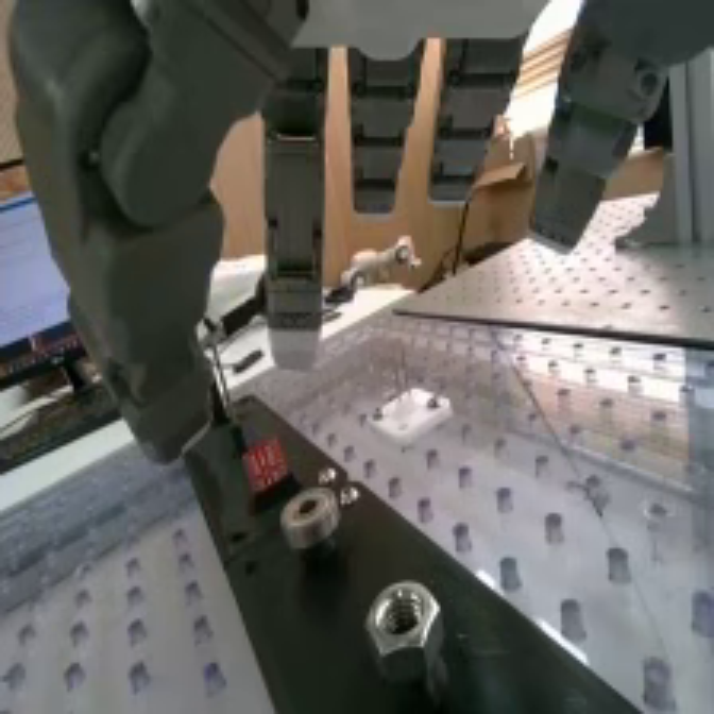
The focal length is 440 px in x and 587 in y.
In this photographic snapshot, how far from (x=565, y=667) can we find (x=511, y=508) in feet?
0.21

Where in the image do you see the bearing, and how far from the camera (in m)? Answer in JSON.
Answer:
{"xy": [313, 517], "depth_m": 0.166}

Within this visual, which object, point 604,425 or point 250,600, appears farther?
point 604,425

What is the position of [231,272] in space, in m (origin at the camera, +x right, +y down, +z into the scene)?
(-0.320, -0.153, 1.072)

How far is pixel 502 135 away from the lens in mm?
2968

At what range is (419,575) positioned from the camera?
0.15 m

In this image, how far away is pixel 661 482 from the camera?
160 mm

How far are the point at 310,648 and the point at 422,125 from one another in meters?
3.22

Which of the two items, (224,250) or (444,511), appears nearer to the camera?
(444,511)

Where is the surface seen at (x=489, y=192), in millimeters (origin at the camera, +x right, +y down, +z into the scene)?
(879, -845, 3004)

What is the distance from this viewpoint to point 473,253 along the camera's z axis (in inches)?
103.41

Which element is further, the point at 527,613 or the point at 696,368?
the point at 696,368

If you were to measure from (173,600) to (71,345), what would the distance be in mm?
864

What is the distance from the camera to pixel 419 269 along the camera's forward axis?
3.12 m

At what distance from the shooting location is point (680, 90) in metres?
0.36

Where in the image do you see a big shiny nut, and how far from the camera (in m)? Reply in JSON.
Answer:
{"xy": [403, 613], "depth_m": 0.120}

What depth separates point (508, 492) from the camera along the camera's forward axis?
18.3 cm

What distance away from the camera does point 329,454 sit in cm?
25.9

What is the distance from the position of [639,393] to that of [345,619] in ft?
0.54
